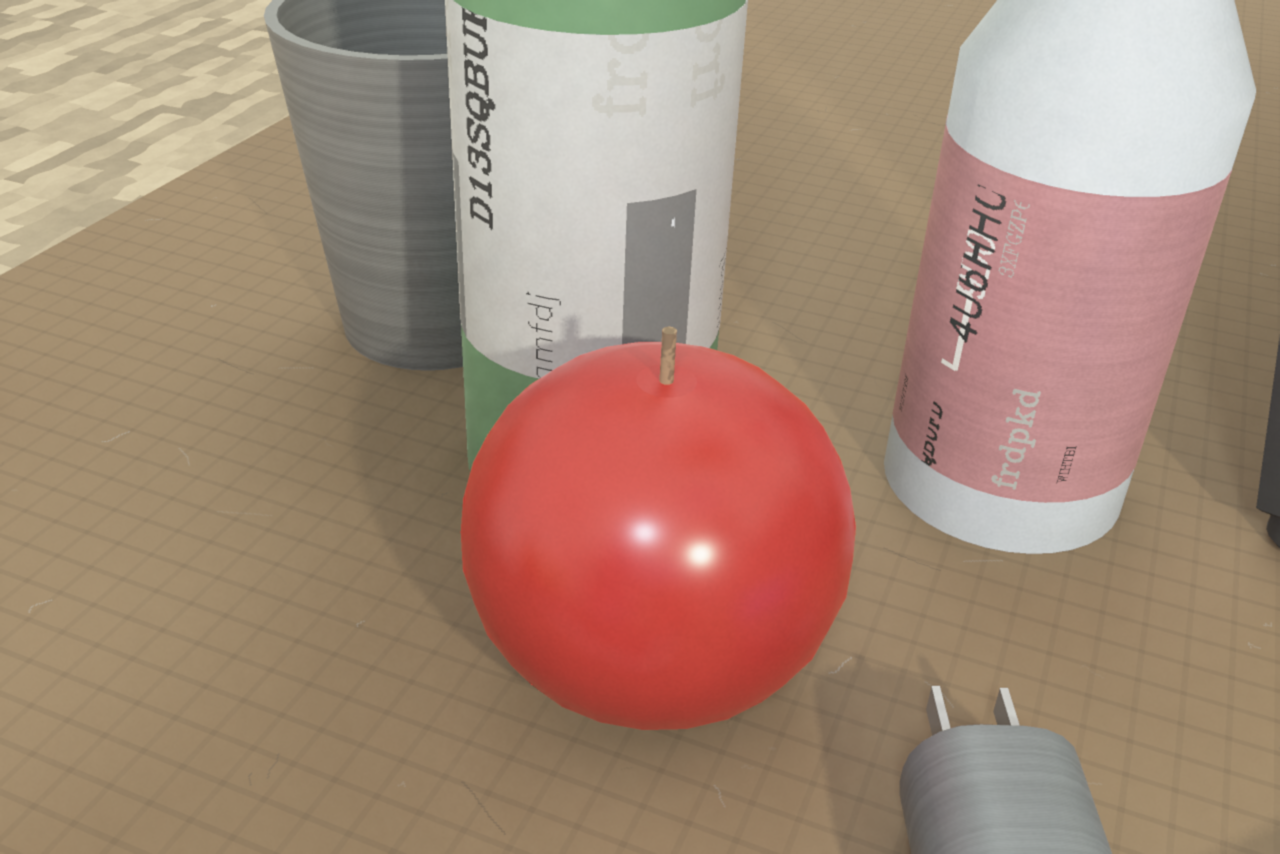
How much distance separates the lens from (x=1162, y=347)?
270 mm

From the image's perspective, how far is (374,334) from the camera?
0.344 meters

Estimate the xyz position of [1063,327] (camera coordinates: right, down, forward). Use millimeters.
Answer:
(86, -20, 260)

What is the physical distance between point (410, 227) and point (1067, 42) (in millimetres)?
160

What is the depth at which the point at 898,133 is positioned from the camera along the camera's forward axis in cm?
50.2

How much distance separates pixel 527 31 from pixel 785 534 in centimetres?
10.2

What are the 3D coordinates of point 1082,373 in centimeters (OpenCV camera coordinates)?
(9.2, -1.1, 26.6)

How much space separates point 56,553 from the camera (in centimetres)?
28.1

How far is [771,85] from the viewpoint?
54.1 cm

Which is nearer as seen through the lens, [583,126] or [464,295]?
[583,126]

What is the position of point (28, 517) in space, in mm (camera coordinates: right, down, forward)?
(-139, 21, 291)

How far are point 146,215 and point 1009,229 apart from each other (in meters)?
0.288

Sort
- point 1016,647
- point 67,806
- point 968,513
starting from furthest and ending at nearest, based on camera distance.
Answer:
point 968,513
point 1016,647
point 67,806

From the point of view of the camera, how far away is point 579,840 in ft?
0.738

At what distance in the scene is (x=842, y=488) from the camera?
0.229 metres

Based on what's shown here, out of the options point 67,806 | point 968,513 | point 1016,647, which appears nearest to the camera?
point 67,806

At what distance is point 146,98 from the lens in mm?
2823

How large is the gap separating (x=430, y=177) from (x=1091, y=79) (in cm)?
15.3

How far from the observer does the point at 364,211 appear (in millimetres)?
316

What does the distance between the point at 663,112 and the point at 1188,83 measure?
0.097 m

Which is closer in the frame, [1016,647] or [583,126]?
[583,126]

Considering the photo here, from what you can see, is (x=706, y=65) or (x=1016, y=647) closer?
(x=706, y=65)

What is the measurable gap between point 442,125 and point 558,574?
0.445 ft
